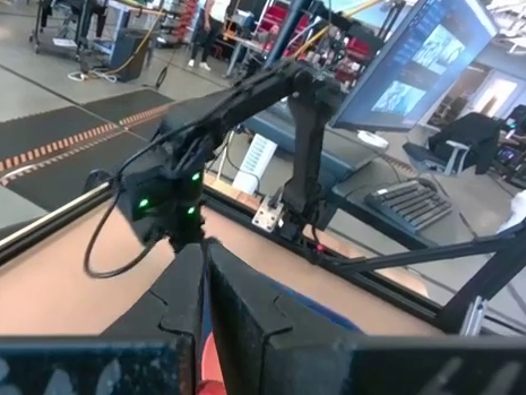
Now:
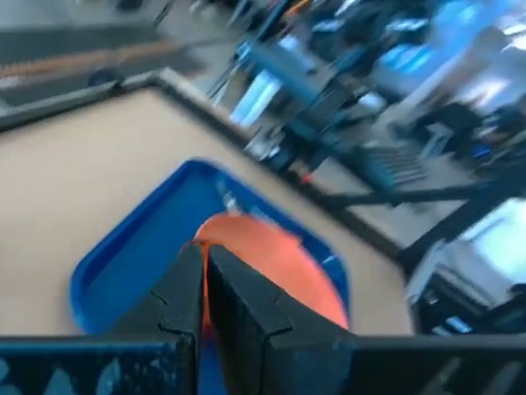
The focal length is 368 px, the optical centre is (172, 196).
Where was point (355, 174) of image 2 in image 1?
[372, 227]
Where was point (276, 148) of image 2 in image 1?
[284, 216]
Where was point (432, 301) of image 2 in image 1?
hidden
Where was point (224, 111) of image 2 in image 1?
[225, 183]
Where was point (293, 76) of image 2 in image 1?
[288, 137]
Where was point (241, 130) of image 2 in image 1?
[245, 200]
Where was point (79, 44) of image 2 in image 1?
[84, 121]
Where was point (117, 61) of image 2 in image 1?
[121, 131]
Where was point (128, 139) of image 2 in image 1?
[127, 242]
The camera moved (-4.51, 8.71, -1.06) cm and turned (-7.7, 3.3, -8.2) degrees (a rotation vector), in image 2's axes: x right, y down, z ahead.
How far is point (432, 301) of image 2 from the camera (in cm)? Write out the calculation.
Same point in image 1: hidden, so can't triangulate
Depth by eye: about 83.0 cm
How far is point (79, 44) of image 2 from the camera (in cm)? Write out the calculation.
Same point in image 1: (84, 121)
Lens distortion: small
Corrected for the turn = (84, 121) rotated by (7.7, -3.3, 8.2) degrees = (73, 52)
Disparity in y = 52 - 44 = 8 px, too small to triangulate
Depth by eye: about 338.5 cm
